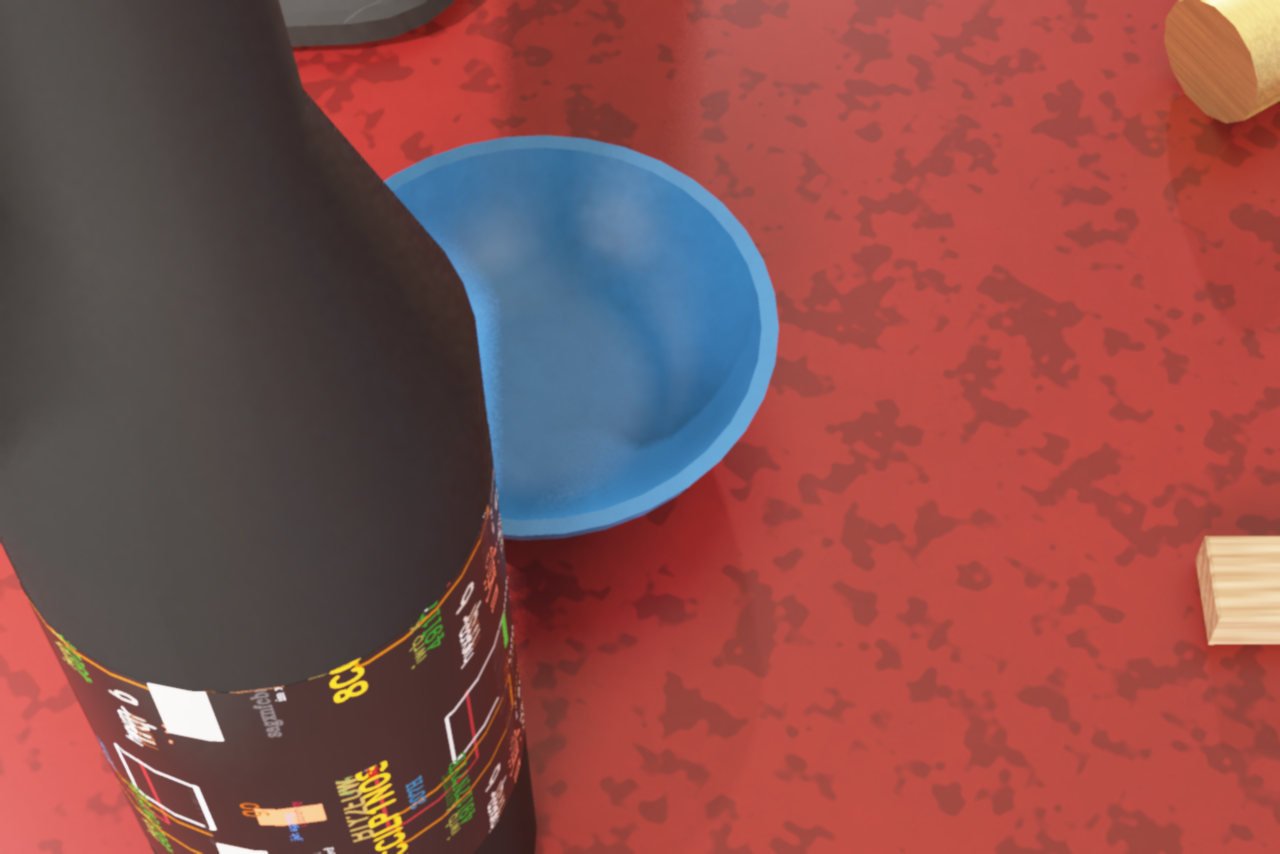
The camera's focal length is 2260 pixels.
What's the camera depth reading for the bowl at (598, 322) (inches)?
Looks like 16.7 inches.
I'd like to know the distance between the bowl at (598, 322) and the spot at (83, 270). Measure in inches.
About 8.4 inches apart.
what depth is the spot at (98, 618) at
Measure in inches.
9.9 inches or so.
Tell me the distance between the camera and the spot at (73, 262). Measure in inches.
8.5 inches or so.
